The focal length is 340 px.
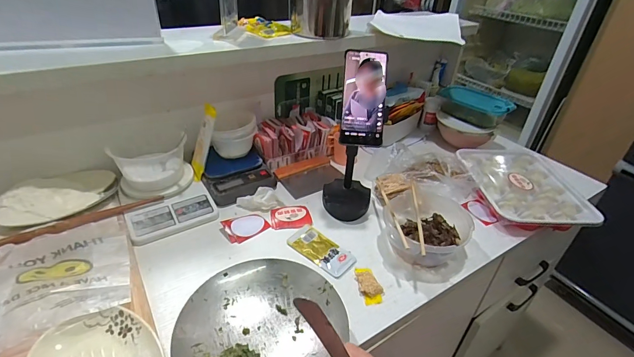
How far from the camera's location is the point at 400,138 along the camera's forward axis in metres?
1.000

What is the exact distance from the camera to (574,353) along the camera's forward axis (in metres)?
1.428

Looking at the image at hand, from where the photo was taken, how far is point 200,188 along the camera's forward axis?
0.723 m

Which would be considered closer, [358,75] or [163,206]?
[358,75]

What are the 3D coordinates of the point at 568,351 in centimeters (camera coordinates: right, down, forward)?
(105.1, 72.1, 143.2)

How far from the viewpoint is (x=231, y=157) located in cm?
78.6

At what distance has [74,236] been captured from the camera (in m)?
0.589

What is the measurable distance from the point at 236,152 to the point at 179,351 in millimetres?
455

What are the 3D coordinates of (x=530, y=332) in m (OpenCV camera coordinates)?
(0.912, 0.658, 1.467)

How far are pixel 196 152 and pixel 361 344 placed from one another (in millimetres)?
505

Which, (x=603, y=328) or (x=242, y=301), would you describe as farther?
(x=603, y=328)

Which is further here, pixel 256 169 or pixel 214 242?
pixel 256 169

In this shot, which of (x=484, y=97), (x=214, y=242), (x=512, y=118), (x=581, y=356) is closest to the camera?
(x=214, y=242)

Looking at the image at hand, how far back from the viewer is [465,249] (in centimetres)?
64.5

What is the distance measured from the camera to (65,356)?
416mm

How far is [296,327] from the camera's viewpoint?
48.8 cm

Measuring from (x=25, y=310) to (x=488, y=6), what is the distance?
6.622 feet

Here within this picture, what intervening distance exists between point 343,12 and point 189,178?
0.491 meters

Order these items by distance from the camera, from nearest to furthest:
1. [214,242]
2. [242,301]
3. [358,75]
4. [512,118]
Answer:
[242,301] → [358,75] → [214,242] → [512,118]

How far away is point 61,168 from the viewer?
65.8 centimetres

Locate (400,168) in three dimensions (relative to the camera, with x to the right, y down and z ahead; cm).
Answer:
(18.5, -2.3, 76.3)

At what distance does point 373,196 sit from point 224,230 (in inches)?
12.73

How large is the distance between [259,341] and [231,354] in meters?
0.047
